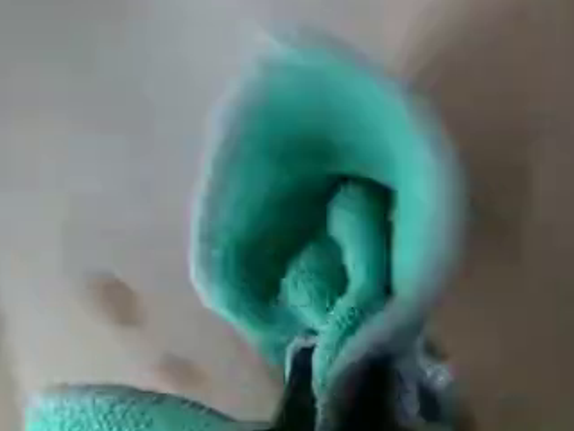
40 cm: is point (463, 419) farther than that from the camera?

no

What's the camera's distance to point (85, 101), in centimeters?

21.4 cm

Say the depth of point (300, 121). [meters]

0.142 m

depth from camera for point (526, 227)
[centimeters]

16.2 cm

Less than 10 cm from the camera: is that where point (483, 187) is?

no

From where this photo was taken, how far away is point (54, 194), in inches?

9.3 in

